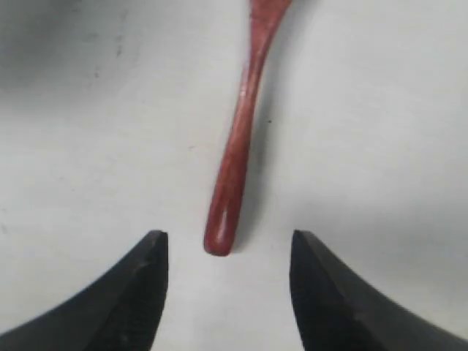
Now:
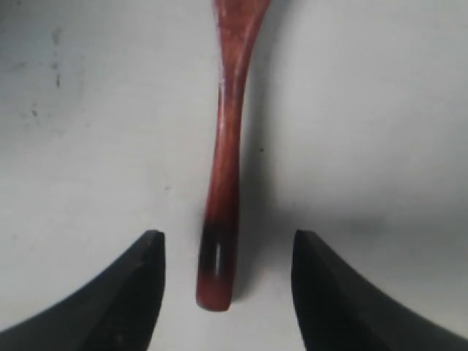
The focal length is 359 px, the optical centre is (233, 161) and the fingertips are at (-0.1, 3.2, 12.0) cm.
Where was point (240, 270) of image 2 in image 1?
[241, 224]
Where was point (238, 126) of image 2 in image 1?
[254, 97]
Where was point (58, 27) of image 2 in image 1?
[126, 7]
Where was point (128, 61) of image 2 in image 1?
[174, 39]
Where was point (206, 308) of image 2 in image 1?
[210, 253]
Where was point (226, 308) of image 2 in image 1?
[227, 255]
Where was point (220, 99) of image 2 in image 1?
[244, 72]
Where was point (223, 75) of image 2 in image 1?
[249, 54]
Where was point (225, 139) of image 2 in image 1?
[244, 105]
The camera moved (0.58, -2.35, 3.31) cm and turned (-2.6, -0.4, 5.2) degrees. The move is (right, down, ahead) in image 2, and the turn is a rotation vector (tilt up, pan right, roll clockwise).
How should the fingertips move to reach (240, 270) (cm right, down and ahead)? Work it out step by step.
In image 1: (241, 224)
Lens distortion: small
With the camera's turn undone = (241, 224) rotated by (2.6, 0.4, -5.2) degrees = (248, 206)
Disparity in y = 206 − 270 = -64 px
Pixels from centre = 206 − 161 = 45 px
Depth = (focal length × move down − pixels from centre × move ahead) ÷ disparity = (359 × (-2.35) − 45 × 3.31) ÷ (-64) = (-843.65 − 148.95) ÷ (-64) = -992.6 ÷ (-64) = 15.5 cm
Right of the camera = (x − centre x) × depth ÷ focal length = (240 − 233) × 15.5 ÷ 359 = 0.3 cm
Down from the camera = (y − centre y) × depth ÷ focal length = (270 − 161) × 15.5 ÷ 359 = 4.7 cm
Offset = (right, down, depth) − fingertips = (0.3, 4.7, 15.5) − (-0.1, 3.2, 12.0) = (0.4, 1.5, 3.5) cm
Between the fingers? no
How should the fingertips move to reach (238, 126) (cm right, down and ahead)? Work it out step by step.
In image 1: (254, 97)
Lens distortion: small
With the camera's turn undone = (254, 97) rotated by (2.6, 0.4, -5.2) degrees = (250, 78)
Disparity in y = 78 − 126 = -48 px
Pixels from centre = 78 − 161 = -83 px
Depth = (focal length × move down − pixels from centre × move ahead) ÷ disparity = (359 × (-2.35) − (-83) × 3.31) ÷ (-48) = (-843.65 − (-274.73)) ÷ (-48) = -568.92 ÷ (-48) = 11.9 cm
Right of the camera = (x − centre x) × depth ÷ focal length = (238 − 233) × 11.9 ÷ 359 = 0.2 cm
Down from the camera = (y − centre y) × depth ÷ focal length = (126 − 161) × 11.9 ÷ 359 = -1.2 cm
Offset = (right, down, depth) − fingertips = (0.2, -1.2, 11.9) − (-0.1, 3.2, 12.0) = (0.3, -4.4, -0.1) cm
Between the fingers? no
